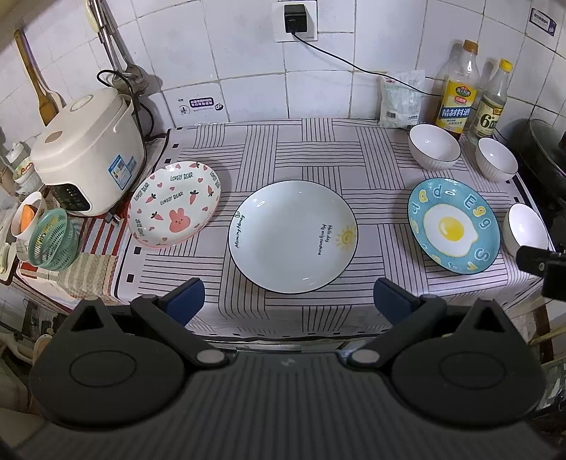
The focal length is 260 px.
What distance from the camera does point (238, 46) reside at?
44.0 centimetres

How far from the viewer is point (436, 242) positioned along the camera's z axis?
380mm

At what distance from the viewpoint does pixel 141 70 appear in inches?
18.17

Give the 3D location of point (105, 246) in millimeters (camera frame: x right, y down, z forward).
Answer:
(-355, 55, 434)

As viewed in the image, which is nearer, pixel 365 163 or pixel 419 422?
pixel 419 422

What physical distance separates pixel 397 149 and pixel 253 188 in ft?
0.986

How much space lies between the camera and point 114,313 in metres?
0.074

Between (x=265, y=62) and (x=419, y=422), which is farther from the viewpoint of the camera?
(x=265, y=62)

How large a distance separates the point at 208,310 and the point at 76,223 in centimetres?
39.5

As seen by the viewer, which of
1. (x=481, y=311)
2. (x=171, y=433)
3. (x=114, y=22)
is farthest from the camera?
(x=114, y=22)

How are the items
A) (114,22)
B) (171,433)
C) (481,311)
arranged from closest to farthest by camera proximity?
(171,433) → (481,311) → (114,22)

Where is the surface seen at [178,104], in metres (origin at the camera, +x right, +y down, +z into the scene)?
(-0.254, -0.268, 0.551)

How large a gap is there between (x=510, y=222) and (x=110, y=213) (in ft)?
2.564

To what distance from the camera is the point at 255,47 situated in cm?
44.3

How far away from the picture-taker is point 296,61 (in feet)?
1.537

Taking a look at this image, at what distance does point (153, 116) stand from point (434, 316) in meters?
0.686

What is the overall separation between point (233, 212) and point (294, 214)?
0.345ft

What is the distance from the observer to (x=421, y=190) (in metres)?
0.419

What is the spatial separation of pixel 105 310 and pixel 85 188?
18.48 inches

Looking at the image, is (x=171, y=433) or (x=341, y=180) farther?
(x=341, y=180)

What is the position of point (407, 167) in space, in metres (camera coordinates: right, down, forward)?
(0.235, -0.100, 0.474)

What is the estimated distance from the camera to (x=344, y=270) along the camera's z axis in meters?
0.340

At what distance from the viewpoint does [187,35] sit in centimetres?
41.1
